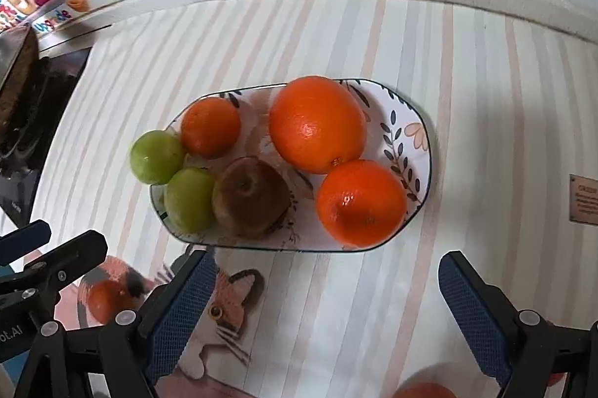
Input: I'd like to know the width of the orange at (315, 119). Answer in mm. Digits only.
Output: 69
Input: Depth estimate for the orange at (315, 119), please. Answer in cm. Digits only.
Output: 21.0
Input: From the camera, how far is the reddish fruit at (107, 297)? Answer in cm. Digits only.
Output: 23.3
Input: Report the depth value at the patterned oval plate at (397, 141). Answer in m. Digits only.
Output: 0.263
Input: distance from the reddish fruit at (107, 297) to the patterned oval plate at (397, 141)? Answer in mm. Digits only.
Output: 327
